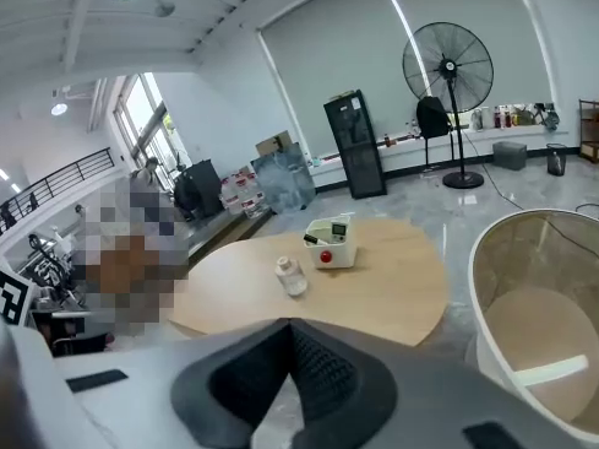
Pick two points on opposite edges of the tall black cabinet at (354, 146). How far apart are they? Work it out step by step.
Actual span ≈ 38.1 cm
Edge pixels: (338, 151), (375, 140)
Span in pixels = √((375 − 338)² + (151 − 140)²) = 39 px
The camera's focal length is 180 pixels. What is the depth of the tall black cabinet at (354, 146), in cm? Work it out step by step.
Depth = focal length × actual span / span in pixels = 180 × 38.1 / 39 = 175.8 cm
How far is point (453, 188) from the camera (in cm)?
141.1
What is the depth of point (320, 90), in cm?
215.2
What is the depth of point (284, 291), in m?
0.51
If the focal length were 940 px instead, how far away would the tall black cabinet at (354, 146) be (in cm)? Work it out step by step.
Depth = focal length × actual span / span in pixels = 940 × 38.1 / 39 = 918.3 cm
